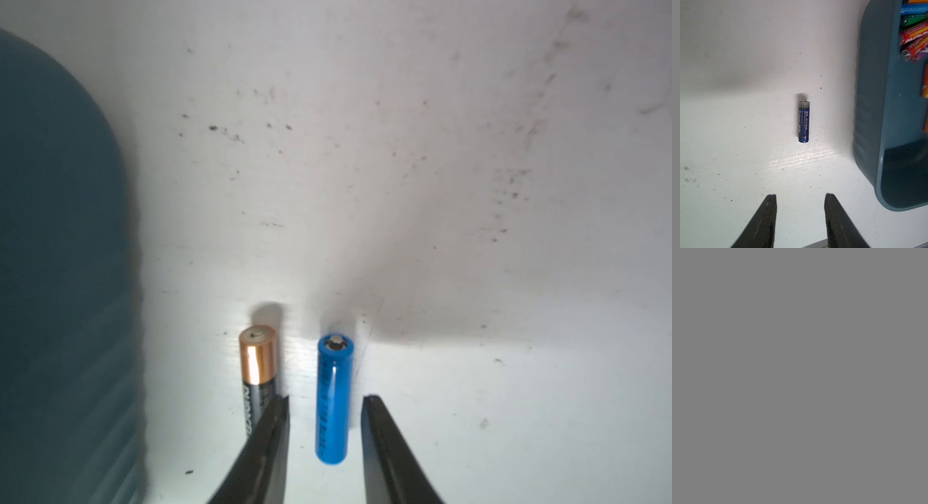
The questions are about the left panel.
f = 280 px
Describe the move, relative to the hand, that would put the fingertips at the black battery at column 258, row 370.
1 in left, then 0 in up, then 0 in forward
